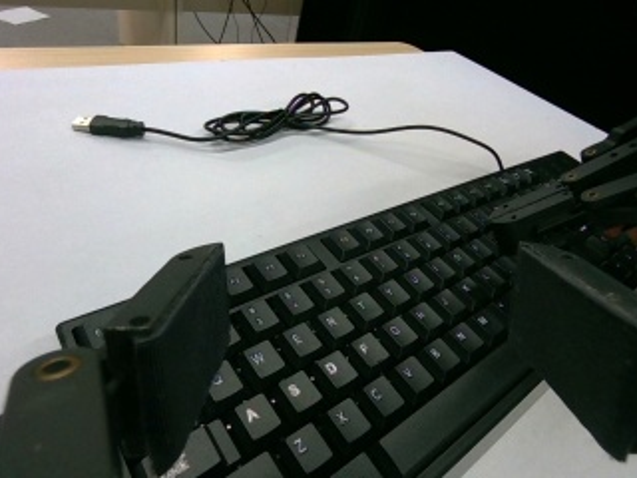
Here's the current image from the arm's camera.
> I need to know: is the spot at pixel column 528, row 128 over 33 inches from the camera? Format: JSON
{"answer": false}
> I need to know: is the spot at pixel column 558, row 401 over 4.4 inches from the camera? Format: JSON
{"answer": true}
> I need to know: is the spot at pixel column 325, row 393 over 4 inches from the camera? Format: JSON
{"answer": true}
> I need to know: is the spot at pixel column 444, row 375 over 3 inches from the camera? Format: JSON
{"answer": true}
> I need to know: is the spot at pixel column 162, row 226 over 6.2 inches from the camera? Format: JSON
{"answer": true}
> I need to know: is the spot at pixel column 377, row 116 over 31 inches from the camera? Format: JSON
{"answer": false}
